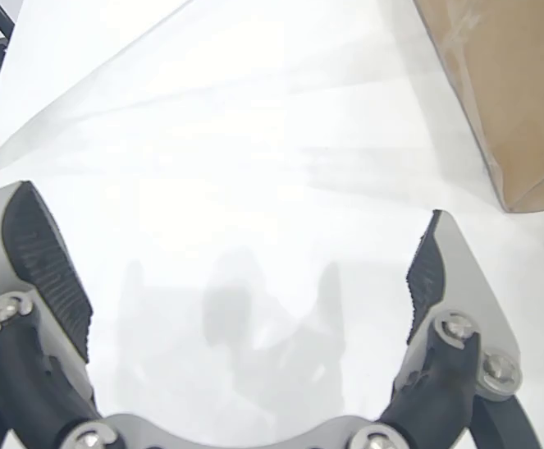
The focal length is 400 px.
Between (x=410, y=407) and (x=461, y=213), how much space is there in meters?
0.196

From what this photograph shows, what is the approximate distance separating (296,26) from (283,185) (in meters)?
0.137

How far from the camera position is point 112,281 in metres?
0.236

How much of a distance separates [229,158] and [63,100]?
0.147 metres

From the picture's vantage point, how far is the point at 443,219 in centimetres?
12.2

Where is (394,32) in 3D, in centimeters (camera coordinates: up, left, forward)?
(14.4, -9.2, 29.1)

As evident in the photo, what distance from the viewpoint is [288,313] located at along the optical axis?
0.746 ft

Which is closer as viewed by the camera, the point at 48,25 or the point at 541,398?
the point at 541,398

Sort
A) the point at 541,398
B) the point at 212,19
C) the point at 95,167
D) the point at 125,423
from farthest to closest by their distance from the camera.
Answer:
the point at 212,19 → the point at 95,167 → the point at 541,398 → the point at 125,423

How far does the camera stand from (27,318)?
0.245ft

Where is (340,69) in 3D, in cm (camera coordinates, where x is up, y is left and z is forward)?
(11.3, -5.0, 28.2)

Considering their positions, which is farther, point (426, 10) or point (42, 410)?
point (426, 10)

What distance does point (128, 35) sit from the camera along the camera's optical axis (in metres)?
0.307

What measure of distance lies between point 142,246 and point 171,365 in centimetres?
7.3

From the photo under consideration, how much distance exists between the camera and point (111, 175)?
261 millimetres

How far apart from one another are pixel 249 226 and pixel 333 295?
2.51 inches

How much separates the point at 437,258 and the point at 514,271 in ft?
0.493

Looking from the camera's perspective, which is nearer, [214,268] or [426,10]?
[214,268]

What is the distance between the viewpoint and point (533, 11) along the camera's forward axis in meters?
0.181

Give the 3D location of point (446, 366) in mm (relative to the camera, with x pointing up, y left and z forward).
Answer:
(-28, -34, 81)

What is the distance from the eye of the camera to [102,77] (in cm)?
29.2

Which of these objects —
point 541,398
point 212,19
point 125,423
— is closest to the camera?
point 125,423

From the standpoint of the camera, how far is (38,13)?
0.321m
